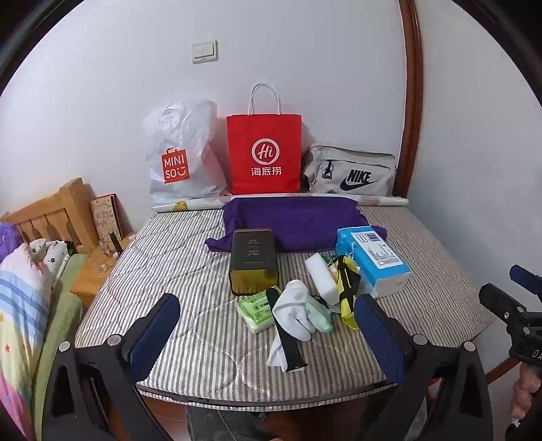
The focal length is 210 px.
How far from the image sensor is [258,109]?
0.62 meters

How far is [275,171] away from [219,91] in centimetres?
34.4

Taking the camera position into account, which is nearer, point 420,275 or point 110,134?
point 420,275

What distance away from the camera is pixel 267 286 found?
34.2 centimetres

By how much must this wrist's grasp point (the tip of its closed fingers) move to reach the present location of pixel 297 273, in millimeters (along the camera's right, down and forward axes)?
(57, 39, 267)

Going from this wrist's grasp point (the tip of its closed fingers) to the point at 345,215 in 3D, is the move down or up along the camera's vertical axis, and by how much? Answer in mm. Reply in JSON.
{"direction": "up", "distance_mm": 92}

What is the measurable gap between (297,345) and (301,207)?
0.41 metres

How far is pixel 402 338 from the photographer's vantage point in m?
0.06

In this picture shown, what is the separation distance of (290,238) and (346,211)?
0.756 ft

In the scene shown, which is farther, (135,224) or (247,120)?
(135,224)

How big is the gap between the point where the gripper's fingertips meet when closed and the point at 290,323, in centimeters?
16.3

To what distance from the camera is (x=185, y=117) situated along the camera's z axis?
503 mm

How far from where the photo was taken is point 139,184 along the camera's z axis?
723 mm

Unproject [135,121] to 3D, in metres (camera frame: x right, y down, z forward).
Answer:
(-0.497, -0.425, 0.578)

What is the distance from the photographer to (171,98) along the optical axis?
55.3 centimetres

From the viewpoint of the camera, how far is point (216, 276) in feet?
1.29

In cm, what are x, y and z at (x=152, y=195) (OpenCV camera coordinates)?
(-38.5, -13.3, 60.8)

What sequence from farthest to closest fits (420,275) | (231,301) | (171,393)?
(420,275)
(231,301)
(171,393)

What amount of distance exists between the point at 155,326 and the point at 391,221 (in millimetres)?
660

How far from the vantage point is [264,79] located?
1.821 feet

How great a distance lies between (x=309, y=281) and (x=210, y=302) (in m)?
0.18

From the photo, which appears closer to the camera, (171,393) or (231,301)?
(171,393)

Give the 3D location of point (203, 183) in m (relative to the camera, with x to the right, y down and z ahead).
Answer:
(-0.195, -0.157, 0.594)

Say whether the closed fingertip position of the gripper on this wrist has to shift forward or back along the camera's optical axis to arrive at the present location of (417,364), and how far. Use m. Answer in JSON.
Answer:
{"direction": "back", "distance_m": 0.081}

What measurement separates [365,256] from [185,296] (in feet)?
1.09

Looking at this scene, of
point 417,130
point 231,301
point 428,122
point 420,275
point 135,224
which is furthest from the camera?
point 135,224

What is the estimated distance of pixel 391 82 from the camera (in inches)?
21.61
